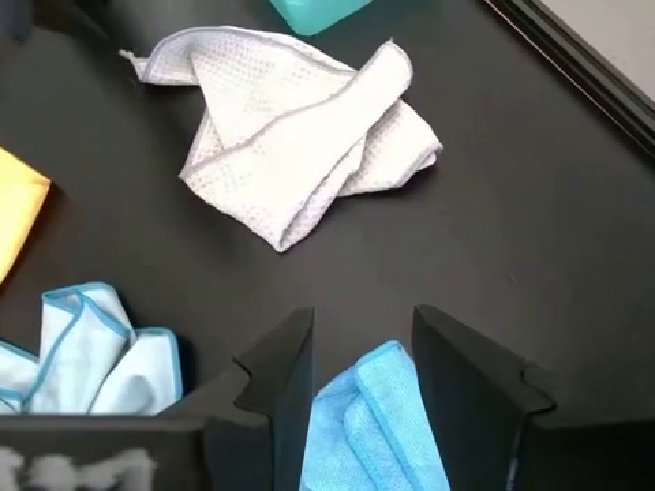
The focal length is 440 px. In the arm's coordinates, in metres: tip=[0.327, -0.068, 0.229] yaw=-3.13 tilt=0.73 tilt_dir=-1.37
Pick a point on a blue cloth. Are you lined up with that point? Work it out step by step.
Blue cloth: at (367, 408)
Where the gripper would land if lowered straight down: (384, 379)
Offset right in the picture: about -0.012 m
Offset up in the picture: about -0.019 m
Picture right, in the arm's axes = (cos(yaw), sin(yaw)) = (cos(-3.13), sin(-3.13)) = (-1.000, -0.012)
Picture up, in the arm's axes = (-sin(yaw), cos(yaw)) = (0.012, -1.000)
Move = offset right * picture right + offset up * picture up = -0.012 * (-1.000, -0.012) + (-0.019) * (0.012, -1.000) = (0.012, 0.019) m
New position = tip + move = (0.327, -0.068) + (0.012, 0.019) = (0.339, -0.049) m
Distance to move = sqrt(0.012^2 + 0.019^2) = 0.022 m
Lined up (within 0.02 m)? 0.022 >= 0.02, so no
